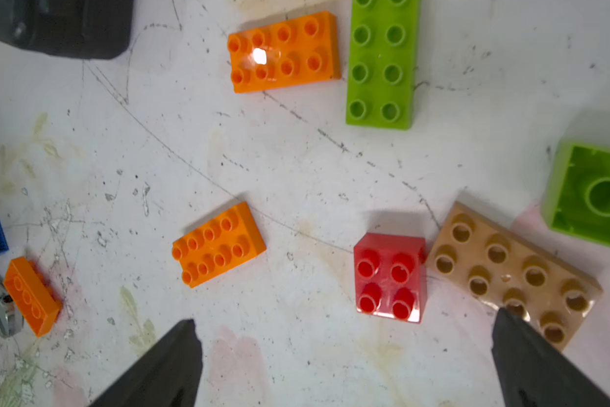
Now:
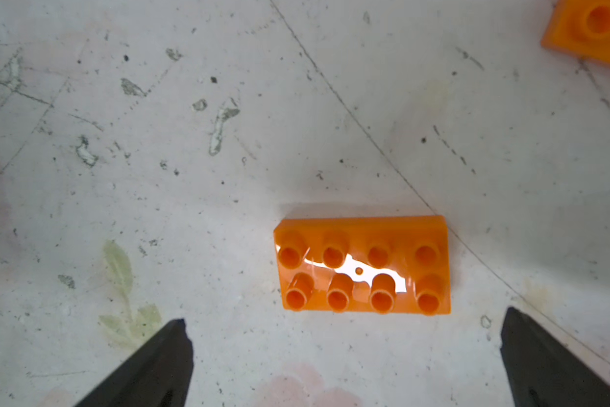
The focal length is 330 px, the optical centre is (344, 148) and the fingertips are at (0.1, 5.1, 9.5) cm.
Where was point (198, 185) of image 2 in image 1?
[146, 235]
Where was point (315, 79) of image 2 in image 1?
[171, 155]
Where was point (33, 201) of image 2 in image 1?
[88, 278]
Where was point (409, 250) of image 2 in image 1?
[232, 224]
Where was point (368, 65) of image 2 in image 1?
[188, 138]
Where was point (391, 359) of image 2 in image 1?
[258, 303]
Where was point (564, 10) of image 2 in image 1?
[242, 73]
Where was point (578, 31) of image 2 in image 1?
[254, 79]
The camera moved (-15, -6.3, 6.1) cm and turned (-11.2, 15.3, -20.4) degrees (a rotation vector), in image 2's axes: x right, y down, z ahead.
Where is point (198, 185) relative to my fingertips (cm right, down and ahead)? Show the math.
Same point in image 1: (146, 235)
Lens distortion: small
Corrected for the turn = (146, 235) rotated by (11.2, -15.3, 20.4) degrees = (-7, 74)
Shift in x = -7 - 198 = -205 px
Pixels from centre = -7 - 344 = -351 px
Depth = (focal length · move right - pixels from centre · move ahead) / shift = (330 · (-15) - (-351) · 6.1) / (-205) = (-4950 - (-2141.1)) / (-205) = -2808.9 / (-205) = 13.7 cm
Right of the camera = (x - centre x) · depth / focal length = (198 - 344) · 13.7 / 330 = -6.1 cm
Down from the camera = (y - centre y) · depth / focal length = (185 - 148) · 13.7 / 330 = 1.5 cm
From the fingertips = (right, down, depth) - fingertips = (-6.1, 1.5, 13.7) - (0.1, 5.1, 9.5) = (-6.2, -3.6, 4.2) cm
Would the fingertips close on that exact spot? no
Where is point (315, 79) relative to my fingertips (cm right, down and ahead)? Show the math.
Same point in image 1: (171, 155)
Lens distortion: small
Corrected for the turn = (171, 155) rotated by (11.2, -15.3, 20.4) degrees = (53, -10)
Shift in x = 53 - 315 = -262 px
Pixels from centre = 53 - 344 = -291 px
Depth = (focal length · move right - pixels from centre · move ahead) / shift = (330 · (-15) - (-291) · 6.1) / (-262) = (-4950 - (-1775.1)) / (-262) = -3174.9 / (-262) = 12.1 cm
Right of the camera = (x - centre x) · depth / focal length = (315 - 344) · 12.1 / 330 = -1.1 cm
Down from the camera = (y - centre y) · depth / focal length = (79 - 148) · 12.1 / 330 = -2.5 cm
From the fingertips = (right, down, depth) - fingertips = (-1.1, -2.5, 12.1) - (0.1, 5.1, 9.5) = (-1.2, -7.6, 2.6) cm
Would the fingertips close on that exact spot? no
